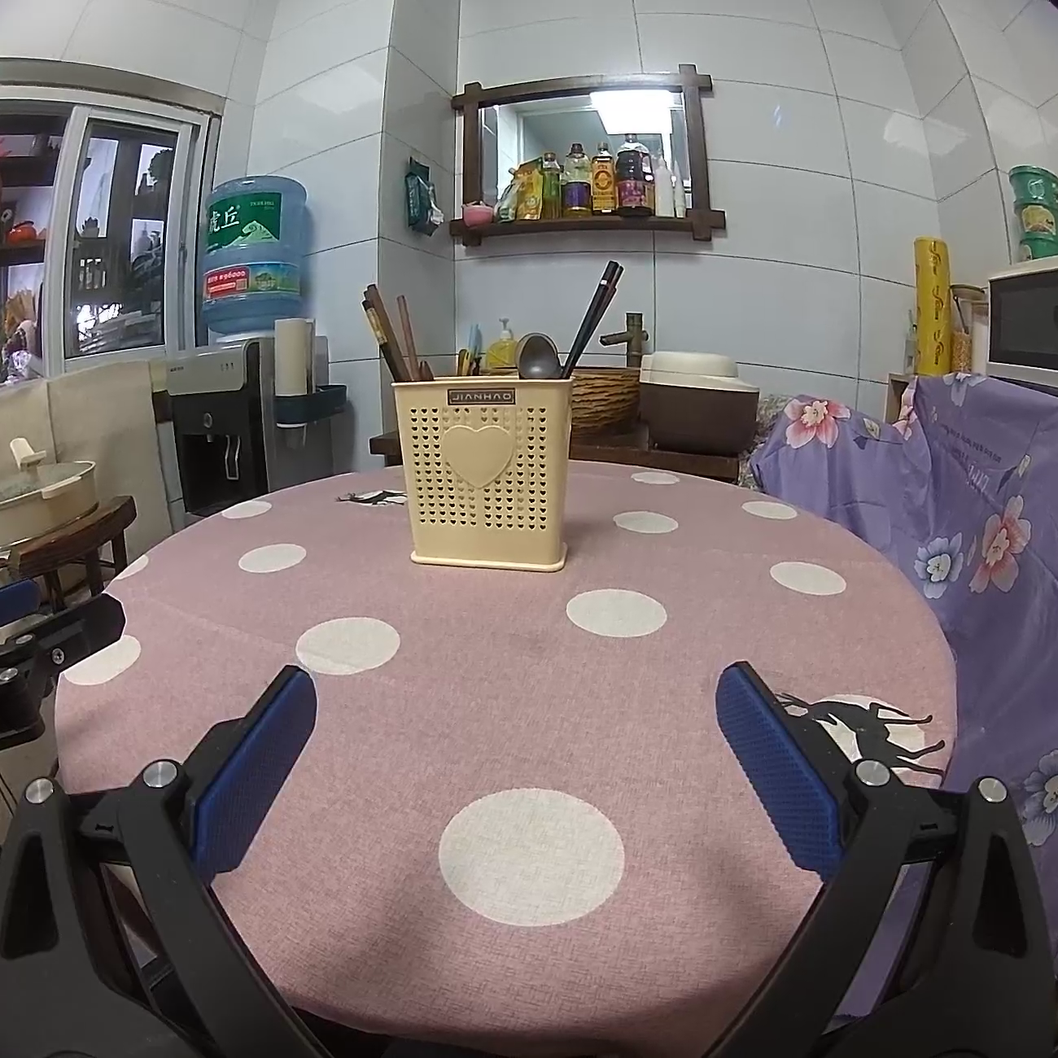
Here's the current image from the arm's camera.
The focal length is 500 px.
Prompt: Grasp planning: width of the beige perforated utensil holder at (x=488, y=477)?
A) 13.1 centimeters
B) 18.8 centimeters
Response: A

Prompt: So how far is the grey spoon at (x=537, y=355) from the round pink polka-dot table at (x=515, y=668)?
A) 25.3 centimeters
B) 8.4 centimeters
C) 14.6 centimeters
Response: A

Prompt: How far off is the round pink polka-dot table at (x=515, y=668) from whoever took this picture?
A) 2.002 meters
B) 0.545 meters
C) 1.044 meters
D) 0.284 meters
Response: D

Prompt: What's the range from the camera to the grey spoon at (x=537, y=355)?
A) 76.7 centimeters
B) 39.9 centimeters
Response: B

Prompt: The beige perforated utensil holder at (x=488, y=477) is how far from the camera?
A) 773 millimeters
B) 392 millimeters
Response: B

